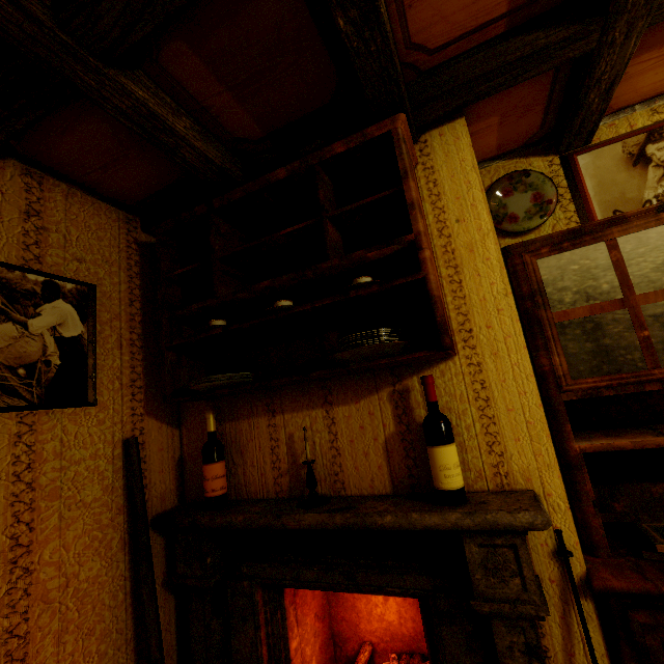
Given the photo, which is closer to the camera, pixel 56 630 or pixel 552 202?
pixel 56 630

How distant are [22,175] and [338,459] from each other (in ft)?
6.25

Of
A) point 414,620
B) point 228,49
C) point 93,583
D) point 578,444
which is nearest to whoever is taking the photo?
point 228,49

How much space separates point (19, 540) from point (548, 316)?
2198 mm

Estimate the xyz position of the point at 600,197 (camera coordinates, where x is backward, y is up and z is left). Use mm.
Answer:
(-1740, 704, -1406)

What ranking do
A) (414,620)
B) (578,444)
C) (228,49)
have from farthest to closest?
(414,620) > (578,444) > (228,49)

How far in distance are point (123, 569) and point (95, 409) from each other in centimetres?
73

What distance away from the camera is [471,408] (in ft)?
4.42

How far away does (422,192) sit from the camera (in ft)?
5.09

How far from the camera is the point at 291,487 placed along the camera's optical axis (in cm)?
162

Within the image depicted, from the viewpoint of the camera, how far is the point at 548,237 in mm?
1390

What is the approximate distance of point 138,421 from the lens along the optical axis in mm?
1721

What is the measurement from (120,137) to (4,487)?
4.83 ft

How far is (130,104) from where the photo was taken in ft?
3.93

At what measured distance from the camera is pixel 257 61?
1.24m

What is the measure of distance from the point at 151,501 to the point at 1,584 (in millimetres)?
593

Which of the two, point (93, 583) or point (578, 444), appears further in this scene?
point (93, 583)

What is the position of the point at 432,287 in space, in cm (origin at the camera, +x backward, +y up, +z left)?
(-118, 16, -36)

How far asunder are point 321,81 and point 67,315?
151cm

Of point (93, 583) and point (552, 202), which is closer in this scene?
point (93, 583)

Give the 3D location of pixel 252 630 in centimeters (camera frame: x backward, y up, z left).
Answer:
(-154, -138, 37)

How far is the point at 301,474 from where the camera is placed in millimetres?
1604

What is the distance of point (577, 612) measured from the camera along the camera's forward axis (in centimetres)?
114
